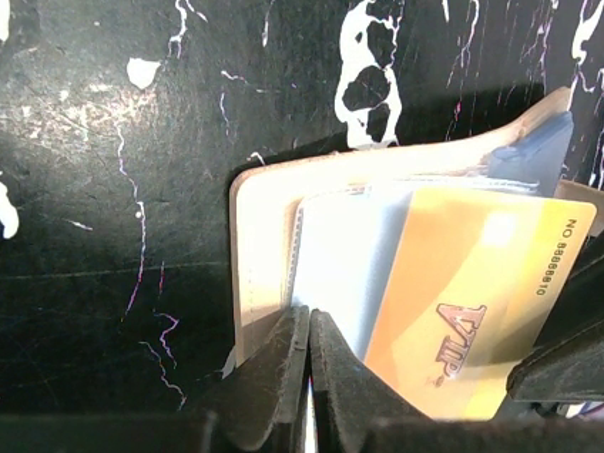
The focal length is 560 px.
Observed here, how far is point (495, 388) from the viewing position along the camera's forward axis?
0.173m

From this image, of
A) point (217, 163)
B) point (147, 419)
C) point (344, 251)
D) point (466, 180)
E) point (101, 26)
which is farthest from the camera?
point (466, 180)

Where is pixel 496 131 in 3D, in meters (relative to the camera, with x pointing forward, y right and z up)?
(0.180, 0.063, 0.030)

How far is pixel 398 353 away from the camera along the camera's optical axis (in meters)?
0.161

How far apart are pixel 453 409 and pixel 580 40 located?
0.151 meters

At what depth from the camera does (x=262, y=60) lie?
117 millimetres

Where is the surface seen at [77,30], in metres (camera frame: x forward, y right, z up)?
(0.091, -0.036, 0.031)

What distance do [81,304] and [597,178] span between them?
10.74 inches

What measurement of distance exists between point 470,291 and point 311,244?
0.160ft

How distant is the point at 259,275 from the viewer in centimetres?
13.3

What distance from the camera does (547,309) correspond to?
16.0 cm

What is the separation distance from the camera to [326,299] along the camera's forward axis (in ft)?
0.481

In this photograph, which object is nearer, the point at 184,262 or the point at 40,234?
the point at 40,234

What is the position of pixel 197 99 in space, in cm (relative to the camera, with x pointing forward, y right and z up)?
(11.0, -2.0, 2.5)

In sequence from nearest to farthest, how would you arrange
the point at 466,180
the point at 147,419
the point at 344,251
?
the point at 147,419, the point at 344,251, the point at 466,180

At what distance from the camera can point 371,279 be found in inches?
5.96

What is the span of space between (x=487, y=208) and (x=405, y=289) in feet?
0.103

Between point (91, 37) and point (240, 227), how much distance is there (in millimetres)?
49

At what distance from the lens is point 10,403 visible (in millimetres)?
104

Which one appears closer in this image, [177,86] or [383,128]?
[177,86]

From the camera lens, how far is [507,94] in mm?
193

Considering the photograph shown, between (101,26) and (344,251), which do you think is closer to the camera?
(101,26)
